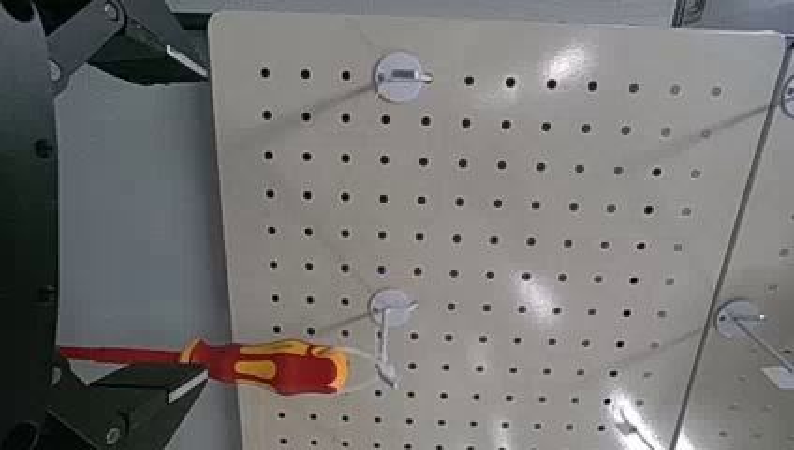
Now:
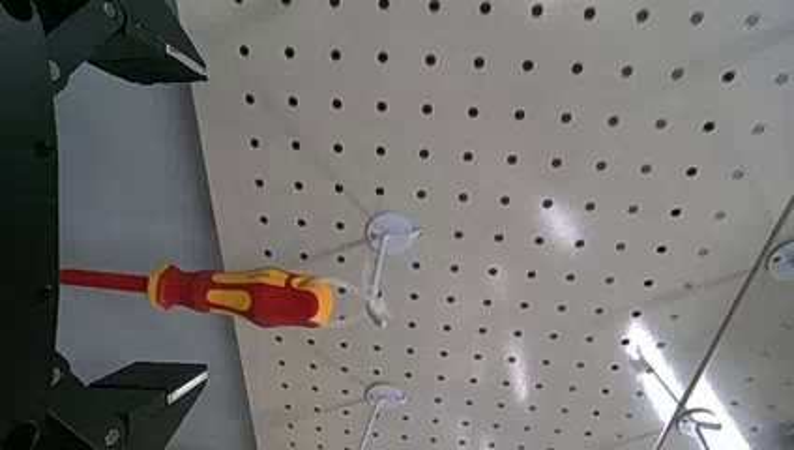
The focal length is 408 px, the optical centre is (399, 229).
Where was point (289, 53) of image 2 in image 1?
[306, 157]
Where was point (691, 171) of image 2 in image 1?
[641, 245]
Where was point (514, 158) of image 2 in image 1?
[495, 238]
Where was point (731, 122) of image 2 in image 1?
[666, 206]
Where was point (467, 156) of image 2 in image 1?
[456, 238]
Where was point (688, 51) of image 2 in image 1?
[623, 154]
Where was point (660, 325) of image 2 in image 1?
[635, 383]
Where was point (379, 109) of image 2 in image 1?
[381, 201]
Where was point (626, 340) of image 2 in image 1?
[607, 400]
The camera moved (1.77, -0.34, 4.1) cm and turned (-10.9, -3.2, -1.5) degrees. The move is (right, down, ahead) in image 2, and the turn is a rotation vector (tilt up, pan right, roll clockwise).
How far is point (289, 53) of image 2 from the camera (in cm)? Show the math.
In image 1: (306, 157)
Lens distortion: small
Corrected for the turn = (306, 157) rotated by (10.9, 3.2, 1.5) degrees = (328, 72)
Disparity in x = 328 - 289 = 39 px
Pixels from centre = 328 - 399 = -71 px
Depth = (focal length × move right - pixels from centre × move ahead) / disparity = (408 × 1.77 - (-71) × 4.1) / 39 = (722.16 - (-291.1)) / 39 = 1013.26 / 39 = 26.0 cm
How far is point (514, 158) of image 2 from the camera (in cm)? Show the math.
In image 1: (495, 238)
Lens distortion: small
Corrected for the turn = (495, 238) rotated by (10.9, 3.2, 1.5) degrees = (522, 162)
Disparity in x = 522 - 514 = 8 px, too small to triangulate
Depth by eye ≈ 26.7 cm
